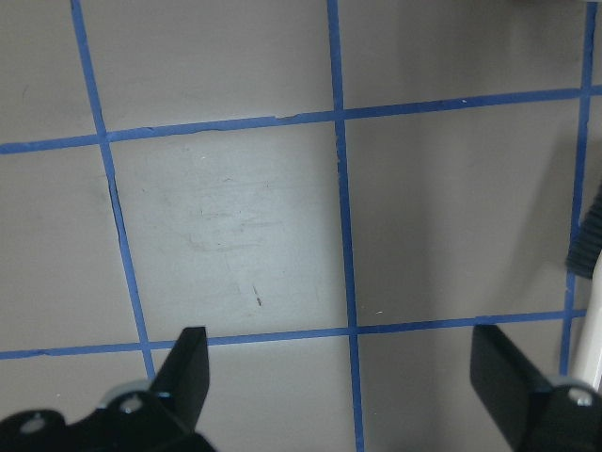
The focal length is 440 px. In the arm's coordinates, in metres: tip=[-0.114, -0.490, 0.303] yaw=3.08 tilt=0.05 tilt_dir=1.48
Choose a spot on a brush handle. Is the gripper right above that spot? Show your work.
Brush handle: pixel (588, 362)
Going straight down, the gripper lands at: (326, 187)
Gap right in the image ~ 0.283 m
Gap up in the image ~ -0.194 m
Image right, in the arm's axes = (cos(yaw), sin(yaw)) = (cos(3.08), sin(3.08)) = (-0.998, 0.062)
Image up, in the arm's axes = (-sin(yaw), cos(yaw)) = (-0.062, -0.998)
Move = gap right * image right + gap up * image up = 0.283 * (-0.998, 0.062) + (-0.194) * (-0.062, -0.998) = (-0.270, 0.211) m
New position = tip + move = (-0.114, -0.490) + (-0.270, 0.211) = (-0.384, -0.279) m
Length of the move = sqrt((-0.270)**2 + 0.211**2) = 0.343 m
Lined up (within 0.02 m)? 0.343 >= 0.02, so no
